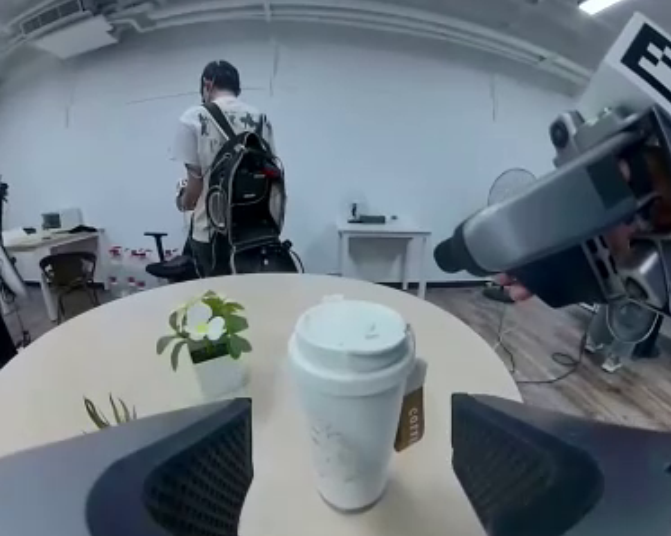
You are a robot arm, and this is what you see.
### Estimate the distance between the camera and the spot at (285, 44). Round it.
2.3 m

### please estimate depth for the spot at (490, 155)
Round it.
2.7 m

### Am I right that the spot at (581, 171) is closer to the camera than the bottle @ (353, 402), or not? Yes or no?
Yes

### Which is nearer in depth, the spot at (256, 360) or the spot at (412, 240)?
The spot at (256, 360)

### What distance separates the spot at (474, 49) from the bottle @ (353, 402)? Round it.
3.8 m

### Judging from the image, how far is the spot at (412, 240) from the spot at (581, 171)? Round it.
2.8 m

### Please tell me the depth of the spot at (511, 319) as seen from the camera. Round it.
2.3 m

